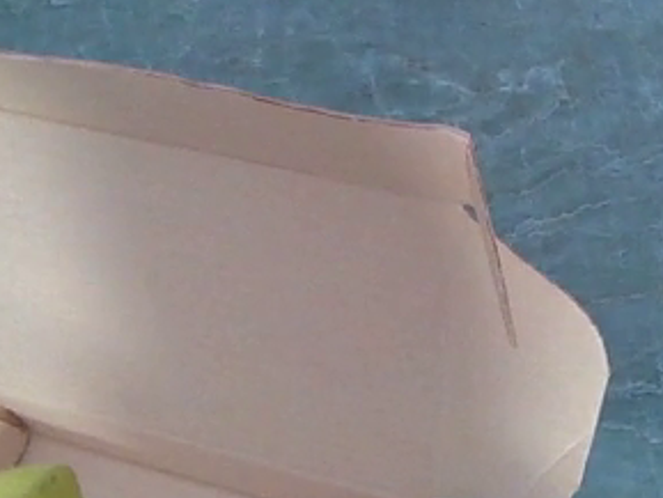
**The spot at pixel x=503, y=290 vs the spot at pixel x=370, y=368: is the first one nearer the camera? (yes/no)**
Yes.

**Is the spot at pixel x=200, y=28 further back in the scene than the paper box located at x=209, y=285? (yes/no)**
Yes.

**Let me know the depth of the spot at pixel x=384, y=258.**
Roughly 197 millimetres.

**Roughly how far is the spot at pixel x=384, y=258 from the spot at pixel x=180, y=88 in the actual scene?**
Roughly 57 millimetres.

**Give the depth of the spot at pixel x=572, y=421 relative to the camera.**
Roughly 204 millimetres.

**Estimate how far from the lens the spot at pixel x=180, y=88 is.**
Roughly 173 millimetres.

**Tell me how far into the scene the spot at pixel x=533, y=423 sits, measured from the camera.**
Roughly 210 millimetres.

